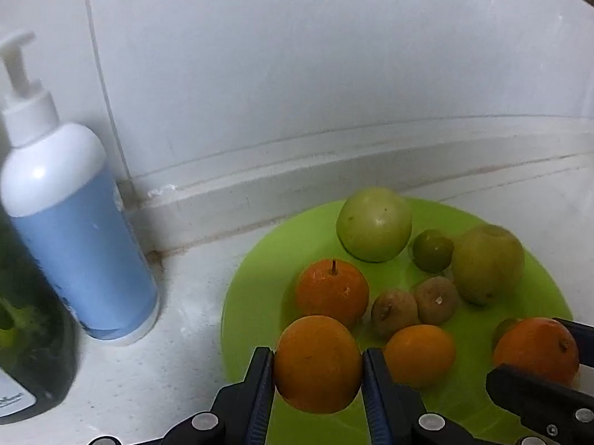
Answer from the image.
Could a parallel gripper set to 5cm close around the small orange at column 316, row 371? Answer yes or no.
Yes.
As seen in the photo, which lies farther from the camera: the smaller orange at column 332, row 287 or the small orange at column 316, row 371?
smaller orange
How far is the white-blue pump bottle at column 60, row 198 located from the smaller orange at column 332, row 287 (centimeters)? Number only.
14.1
